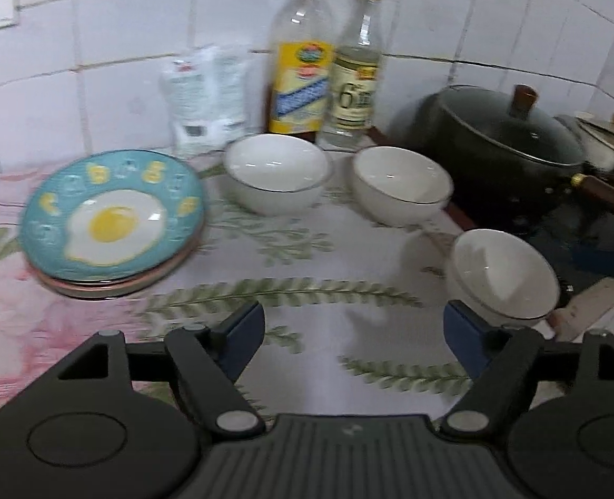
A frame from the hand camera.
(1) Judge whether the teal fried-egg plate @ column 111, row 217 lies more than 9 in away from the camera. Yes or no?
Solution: Yes.
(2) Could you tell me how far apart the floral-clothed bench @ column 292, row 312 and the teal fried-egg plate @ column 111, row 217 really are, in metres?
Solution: 0.211 m.
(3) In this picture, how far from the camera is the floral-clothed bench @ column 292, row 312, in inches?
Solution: 13.9 in.
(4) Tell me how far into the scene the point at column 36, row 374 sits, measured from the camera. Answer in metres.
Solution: 0.262 m.
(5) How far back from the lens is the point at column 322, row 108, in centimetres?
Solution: 52.4 cm.
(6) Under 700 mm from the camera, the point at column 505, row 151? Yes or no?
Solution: Yes.
